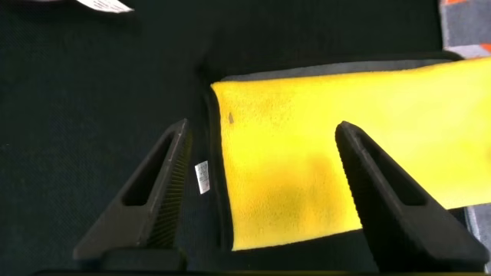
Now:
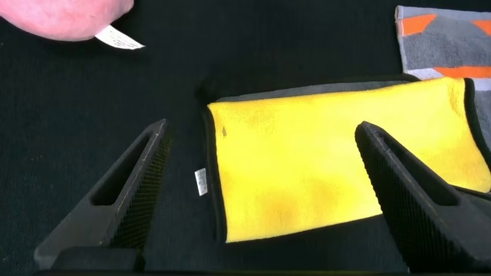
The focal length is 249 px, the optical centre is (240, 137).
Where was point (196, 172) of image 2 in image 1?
[197, 166]
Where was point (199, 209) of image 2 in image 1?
[199, 209]
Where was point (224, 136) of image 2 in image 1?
[230, 123]
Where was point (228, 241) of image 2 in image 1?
[234, 248]
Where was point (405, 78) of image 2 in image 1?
[446, 56]
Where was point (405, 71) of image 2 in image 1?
[446, 48]
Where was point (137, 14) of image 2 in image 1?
out of view
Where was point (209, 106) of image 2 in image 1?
[213, 86]
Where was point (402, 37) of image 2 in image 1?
[445, 7]
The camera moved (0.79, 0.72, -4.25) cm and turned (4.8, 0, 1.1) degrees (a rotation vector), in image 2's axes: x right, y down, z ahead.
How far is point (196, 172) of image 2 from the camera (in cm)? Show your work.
In image 1: (197, 166)
Lens distortion: small
Corrected for the turn = (197, 166) rotated by (-4.8, 0, -1.1) degrees = (197, 188)
Shift in y = 188 - 172 = 16 px
Pixels from centre = 188 - 137 = 51 px
Depth = (focal length · move down - pixels from centre · move ahead) / shift = (249 · 0.72 - 51 · (-4.25)) / 16 = (179.28 - (-216.75)) / 16 = 396.03 / 16 = 24.8 cm
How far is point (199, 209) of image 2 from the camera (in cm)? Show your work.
In image 1: (199, 209)
Lens distortion: small
Corrected for the turn = (199, 209) rotated by (-4.8, 0, -1.1) degrees = (199, 233)
Shift in y = 233 - 209 = 24 px
Pixels from centre = 233 - 137 = 96 px
Depth = (focal length · move down - pixels from centre · move ahead) / shift = (249 · 0.72 - 96 · (-4.25)) / 24 = (179.28 - (-408)) / 24 = 587.28 / 24 = 24.5 cm
